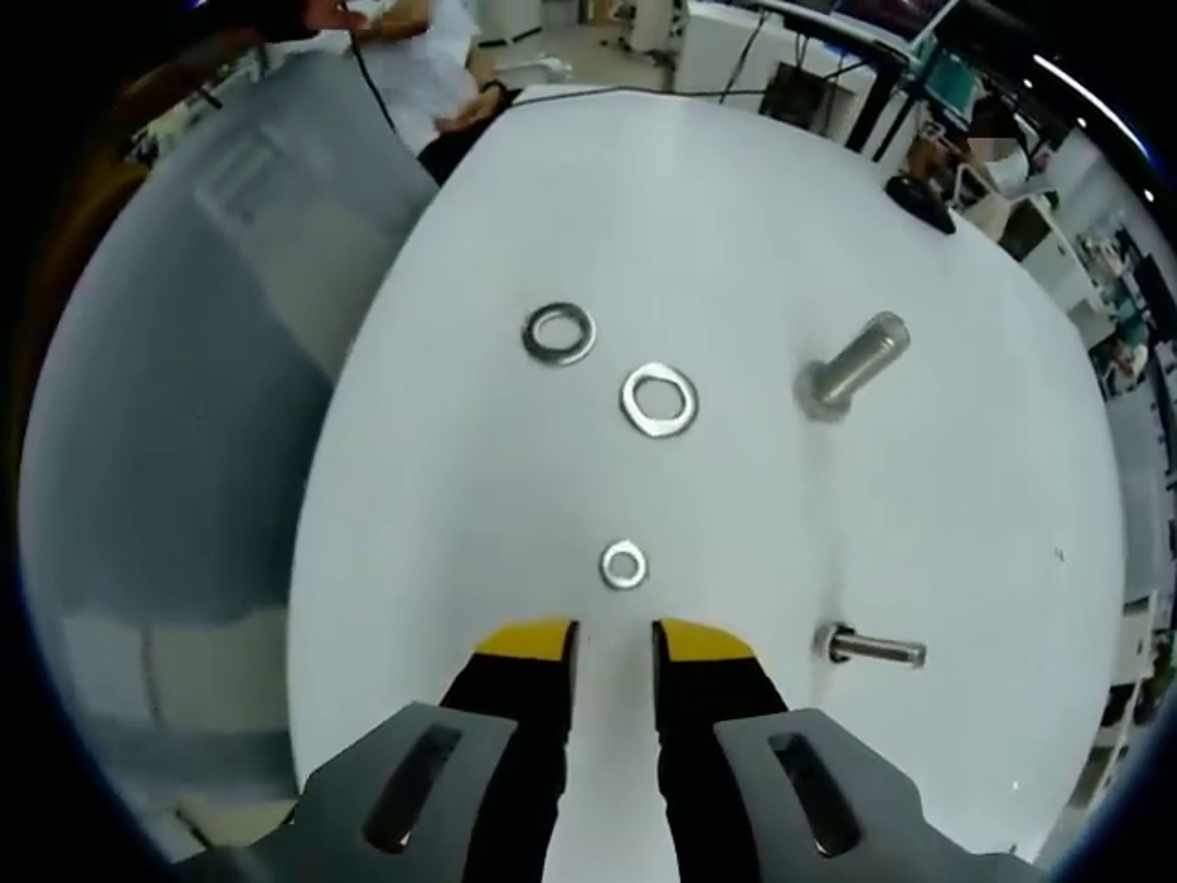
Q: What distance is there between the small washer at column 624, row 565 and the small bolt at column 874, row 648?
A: About 0.107 metres.
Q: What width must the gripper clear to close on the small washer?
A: About 0.019 metres, judging by the image.
